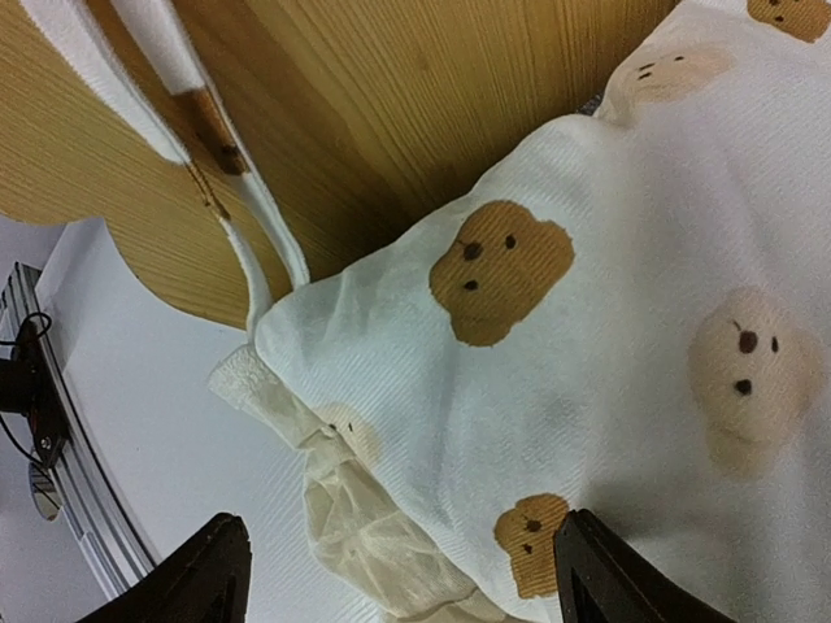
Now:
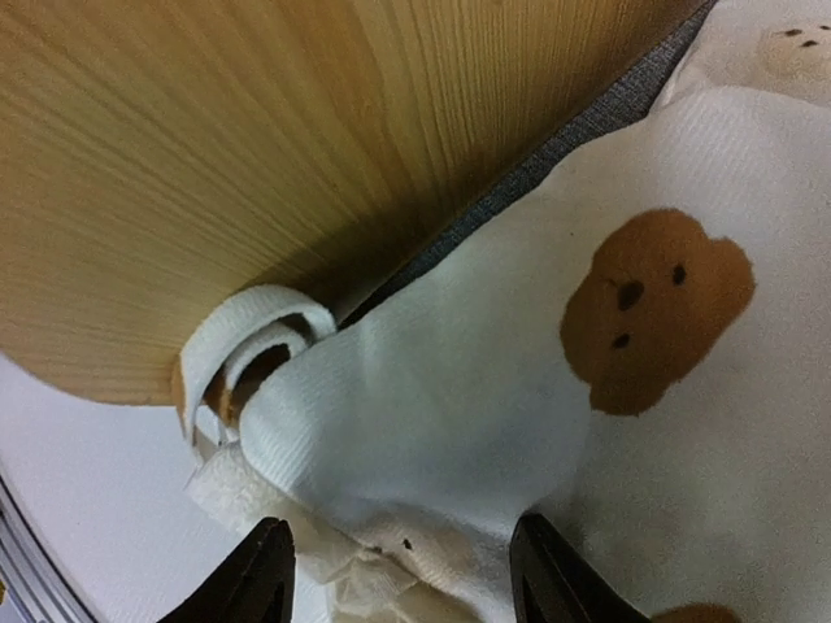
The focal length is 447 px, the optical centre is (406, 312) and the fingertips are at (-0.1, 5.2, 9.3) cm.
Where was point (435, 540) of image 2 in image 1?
[369, 431]
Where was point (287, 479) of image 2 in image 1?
[281, 368]
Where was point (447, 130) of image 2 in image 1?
[409, 151]
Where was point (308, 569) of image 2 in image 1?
[286, 434]
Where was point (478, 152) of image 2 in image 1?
[446, 164]
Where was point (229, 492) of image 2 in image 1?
[241, 376]
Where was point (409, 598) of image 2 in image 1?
[348, 474]
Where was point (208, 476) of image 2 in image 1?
[227, 366]
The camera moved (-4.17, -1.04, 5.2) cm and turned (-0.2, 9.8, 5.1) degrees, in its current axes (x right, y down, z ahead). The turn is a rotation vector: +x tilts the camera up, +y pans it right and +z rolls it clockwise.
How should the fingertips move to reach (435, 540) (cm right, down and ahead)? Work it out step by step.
Same point in image 1: (369, 431)
Lens distortion: large, but it has little effect on this depth
Corrected for the turn = (369, 431) rotated by (0.2, -9.8, -5.1) degrees = (301, 439)
Parallax in x = 301 - 435 = -134 px
Pixels from centre = 301 - 406 = -105 px
Depth = (focal length * move right - pixels from centre * move ahead) / parallax = (447 * (-4.17) - (-105) * 5.2) / (-134) = (-1863.99 - (-546)) / (-134) = -1317.99 / (-134) = 9.8 cm
Right of the camera ≈ 0.7 cm
Down from the camera ≈ 5.5 cm
From the fingertips = (right, down, depth) - fingertips = (0.7, 5.5, 9.8) - (-0.1, 5.2, 9.3) = (0.8, 0.3, 0.5) cm
If I closed now, would that point be between the fingertips? yes
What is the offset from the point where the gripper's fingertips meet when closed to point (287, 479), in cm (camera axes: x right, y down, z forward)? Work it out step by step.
Same point in image 1: (281, 368)
Lens distortion: small
Corrected for the turn = (281, 368) rotated by (0.2, -9.8, -5.1) degrees = (200, 385)
Parallax in y = 385 - 479 = -94 px
Pixels from centre = 385 - 312 = 73 px
Depth = (focal length * move down - pixels from centre * move ahead) / parallax = (447 * (-1.04) - 73 * 5.2) / (-94) = (-464.88 - 379.6) / (-94) = -844.48 / (-94) = 9.0 cm
Right of the camera ≈ -2.6 cm
Down from the camera ≈ 3.6 cm
From the fingertips = (right, down, depth) - fingertips = (-2.6, 3.6, 9.0) - (-0.1, 5.2, 9.3) = (-2.5, -1.6, -0.3) cm
If I closed now, would that point be between the fingertips? maybe
